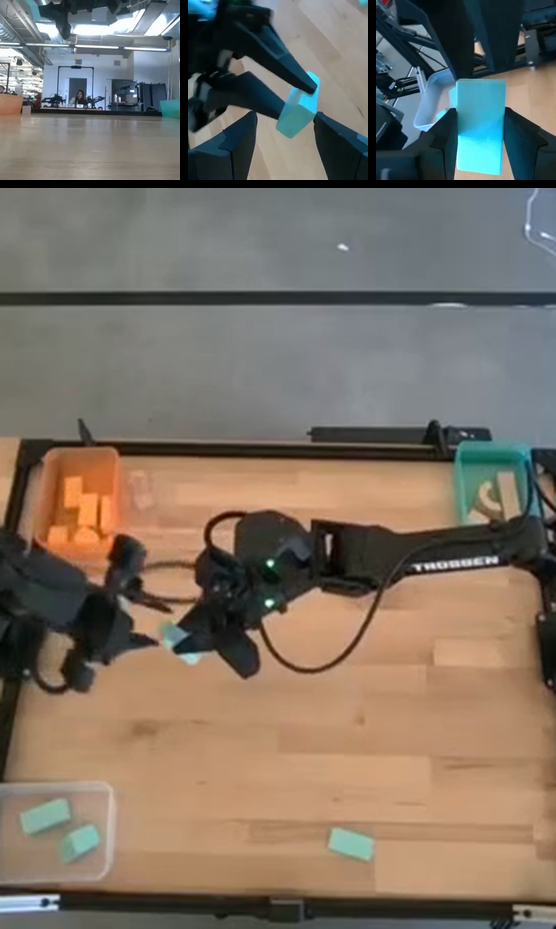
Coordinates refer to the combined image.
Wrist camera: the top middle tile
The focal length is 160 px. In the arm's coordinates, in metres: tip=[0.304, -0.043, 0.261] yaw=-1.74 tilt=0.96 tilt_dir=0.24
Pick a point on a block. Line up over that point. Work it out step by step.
Block: pixel (298, 112)
Going straight down, the gripper lands at: (292, 124)
Offset right in the image ≈ 0.007 m
Offset up in the image ≈ 0.006 m
Image right, in the arm's axes = (cos(yaw), sin(yaw)) = (cos(-1.74), sin(-1.74)) = (-0.168, -0.986)
Image up, in the arm's axes = (-sin(yaw), cos(yaw)) = (0.986, -0.168)
Move = offset right × image right + offset up × image up = 0.007 × (-0.168, -0.986) + 0.006 × (0.986, -0.168) = (0.005, -0.008) m
New position = tip + move = (0.304, -0.043) + (0.005, -0.008) = (0.309, -0.051) m
Length of the move = √(0.005² + (-0.008)²) = 0.009 m
Lined up already (within 0.02 m)? 0.009 < 0.02, so yes
